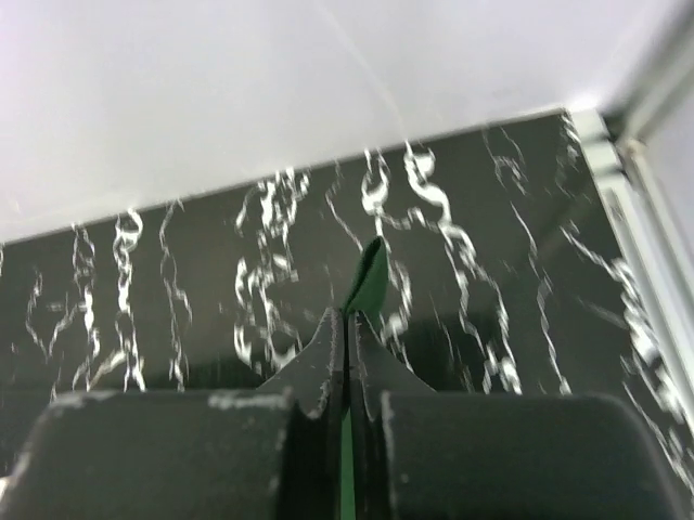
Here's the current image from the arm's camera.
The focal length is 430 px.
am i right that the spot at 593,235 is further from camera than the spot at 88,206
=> No
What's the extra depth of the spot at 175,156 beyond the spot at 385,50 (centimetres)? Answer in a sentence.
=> The spot at 175,156 is farther from the camera than the spot at 385,50 by 6.4 cm.
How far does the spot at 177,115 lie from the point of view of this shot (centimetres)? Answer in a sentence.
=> From the look of it, the spot at 177,115 is 27.3 cm from the camera.
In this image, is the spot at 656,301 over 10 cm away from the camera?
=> Yes
